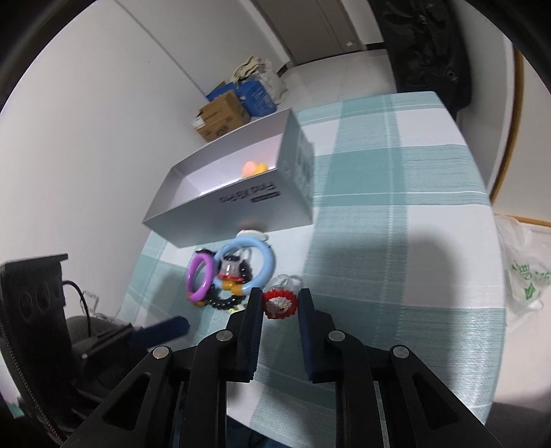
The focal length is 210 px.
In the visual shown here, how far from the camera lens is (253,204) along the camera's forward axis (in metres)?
0.157

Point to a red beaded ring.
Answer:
[280, 304]

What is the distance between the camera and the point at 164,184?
0.777 feet

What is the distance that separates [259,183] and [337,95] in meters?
1.330

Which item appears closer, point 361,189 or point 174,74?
point 361,189

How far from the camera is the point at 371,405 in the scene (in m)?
0.042

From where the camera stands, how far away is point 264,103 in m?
1.185

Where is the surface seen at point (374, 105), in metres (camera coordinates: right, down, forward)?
(0.121, -0.175, 0.217)

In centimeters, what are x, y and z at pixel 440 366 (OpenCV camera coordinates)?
(8.8, 7.1, 7.7)

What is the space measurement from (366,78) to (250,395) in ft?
5.451

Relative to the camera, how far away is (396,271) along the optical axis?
0.120 m

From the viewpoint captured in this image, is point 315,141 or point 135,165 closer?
point 315,141

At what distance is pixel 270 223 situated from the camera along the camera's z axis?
177 millimetres

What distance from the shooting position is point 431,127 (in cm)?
15.6

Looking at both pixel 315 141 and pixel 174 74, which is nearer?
pixel 315 141

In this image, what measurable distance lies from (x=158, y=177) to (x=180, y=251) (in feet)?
3.054

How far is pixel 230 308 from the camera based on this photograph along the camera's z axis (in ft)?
0.544

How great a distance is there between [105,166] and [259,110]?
957mm
